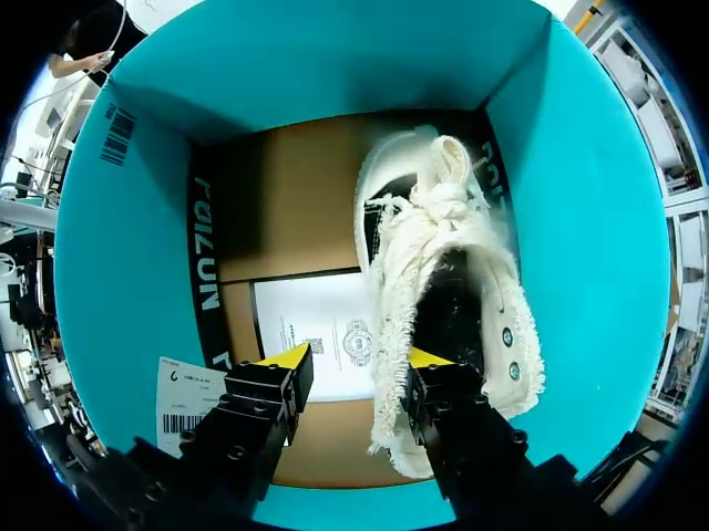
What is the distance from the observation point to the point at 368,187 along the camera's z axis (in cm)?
13.6

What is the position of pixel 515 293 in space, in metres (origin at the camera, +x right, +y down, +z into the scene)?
(0.070, 0.014, 0.085)

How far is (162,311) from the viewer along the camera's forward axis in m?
0.112

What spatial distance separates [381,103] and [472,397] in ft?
0.688

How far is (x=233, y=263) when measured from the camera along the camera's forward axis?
185 millimetres

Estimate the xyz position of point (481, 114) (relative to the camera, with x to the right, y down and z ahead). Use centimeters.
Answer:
(11.4, -13.5, 15.9)

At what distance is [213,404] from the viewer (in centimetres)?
13.5

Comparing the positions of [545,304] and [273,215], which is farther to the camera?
[273,215]

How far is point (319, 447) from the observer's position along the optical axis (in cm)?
17.6

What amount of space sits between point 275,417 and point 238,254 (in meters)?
0.155

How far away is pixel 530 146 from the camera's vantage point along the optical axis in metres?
0.114

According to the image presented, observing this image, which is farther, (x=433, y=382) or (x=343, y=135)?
(x=343, y=135)

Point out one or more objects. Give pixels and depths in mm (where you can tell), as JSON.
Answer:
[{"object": "printed paper sheet", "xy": [322, 325], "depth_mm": 181}, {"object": "cream sneaker", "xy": [442, 278]}, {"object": "barcode label", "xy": [189, 392], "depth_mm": 116}]

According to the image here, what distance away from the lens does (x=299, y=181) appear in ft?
0.601

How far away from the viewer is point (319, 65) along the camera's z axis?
0.372 feet

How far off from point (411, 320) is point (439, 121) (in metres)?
0.185

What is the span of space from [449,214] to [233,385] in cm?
11.6
